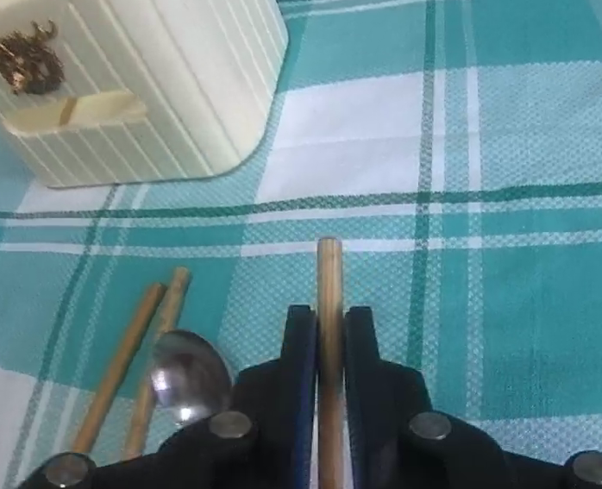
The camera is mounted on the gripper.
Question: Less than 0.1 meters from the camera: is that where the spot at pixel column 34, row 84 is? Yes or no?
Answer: no

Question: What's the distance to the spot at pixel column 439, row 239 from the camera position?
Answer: 0.210 meters

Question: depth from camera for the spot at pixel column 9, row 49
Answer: 0.198 meters

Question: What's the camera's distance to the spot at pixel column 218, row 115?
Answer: 0.237 meters

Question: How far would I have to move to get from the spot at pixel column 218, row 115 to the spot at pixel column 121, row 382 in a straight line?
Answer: 0.128 meters

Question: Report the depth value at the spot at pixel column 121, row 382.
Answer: 0.217 meters

